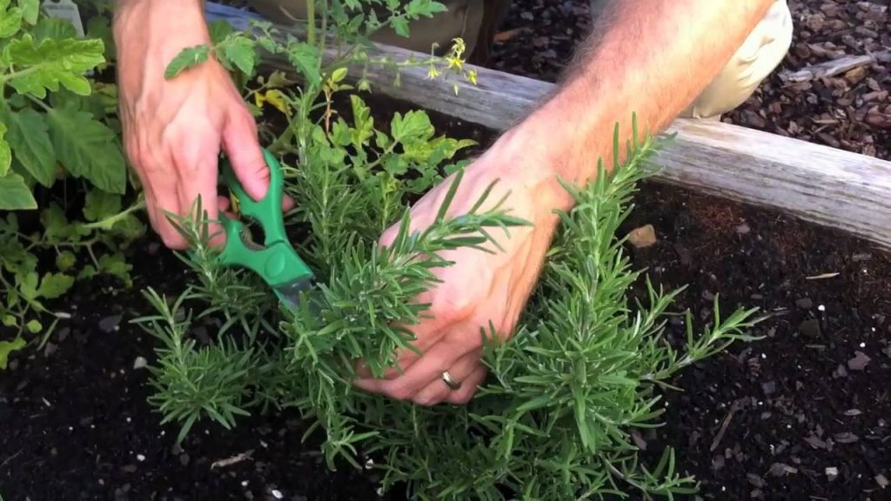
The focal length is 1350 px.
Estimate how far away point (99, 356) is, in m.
1.118
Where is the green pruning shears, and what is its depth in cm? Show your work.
Location: (275, 237)
Opposite edges: (225, 160), (290, 307)
Size in pixels = √((290 - 225)² + (307 - 160)²) = 161 px
Actual size ≈ 11.3 cm
Depth = focal length × actual size / size in pixels = 1350 × 11.3 / 161 = 94.8 cm
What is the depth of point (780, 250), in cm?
119.3
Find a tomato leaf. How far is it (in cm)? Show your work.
Location: (88, 149)
Opposite edges: (52, 109), (123, 190)
Size in pixels = √((123 - 52)² + (190 - 109)²) = 108 px
Actual size ≈ 8.3 cm
Depth = focal length × actual size / size in pixels = 1350 × 8.3 / 108 = 103.8 cm
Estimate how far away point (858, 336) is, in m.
1.151
